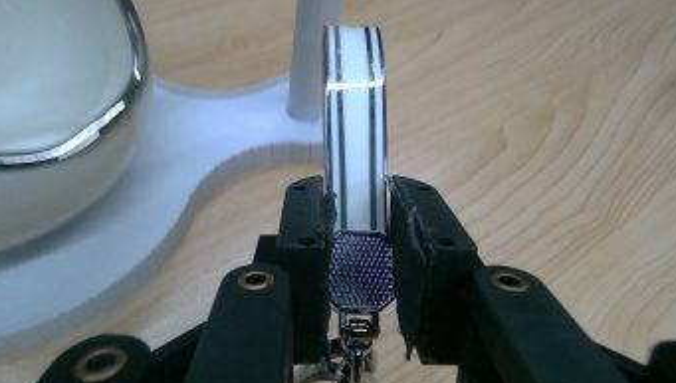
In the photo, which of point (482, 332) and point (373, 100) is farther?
point (373, 100)

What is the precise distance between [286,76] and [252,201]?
0.09 metres

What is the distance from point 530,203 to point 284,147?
0.446 ft

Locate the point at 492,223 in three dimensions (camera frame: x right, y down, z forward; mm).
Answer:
(79, 16, 226)

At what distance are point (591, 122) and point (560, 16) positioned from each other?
0.433ft

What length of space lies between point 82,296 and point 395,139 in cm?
17.7

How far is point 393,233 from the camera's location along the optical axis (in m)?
0.10

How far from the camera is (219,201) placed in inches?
8.30

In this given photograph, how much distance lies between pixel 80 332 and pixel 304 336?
0.13m

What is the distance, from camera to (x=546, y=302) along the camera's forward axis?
0.221 feet

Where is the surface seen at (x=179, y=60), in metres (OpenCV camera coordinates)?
(-0.103, -0.085, 0.273)

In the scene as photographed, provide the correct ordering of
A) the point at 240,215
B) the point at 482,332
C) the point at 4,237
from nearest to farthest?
1. the point at 482,332
2. the point at 4,237
3. the point at 240,215

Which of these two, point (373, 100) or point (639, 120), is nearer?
point (373, 100)

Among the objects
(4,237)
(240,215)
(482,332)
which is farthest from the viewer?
(240,215)

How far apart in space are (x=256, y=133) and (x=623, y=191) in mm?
210

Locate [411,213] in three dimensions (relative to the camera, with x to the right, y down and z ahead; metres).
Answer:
(0.015, 0.005, 0.090)

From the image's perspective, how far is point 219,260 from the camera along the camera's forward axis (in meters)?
0.19

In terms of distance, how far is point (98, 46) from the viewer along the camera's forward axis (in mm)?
175

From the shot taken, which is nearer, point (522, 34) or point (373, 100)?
point (373, 100)

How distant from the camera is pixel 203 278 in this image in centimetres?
18.5

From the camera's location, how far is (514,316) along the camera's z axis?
6.4 cm

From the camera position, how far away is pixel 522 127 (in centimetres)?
27.6

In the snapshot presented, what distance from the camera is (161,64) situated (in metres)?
0.27
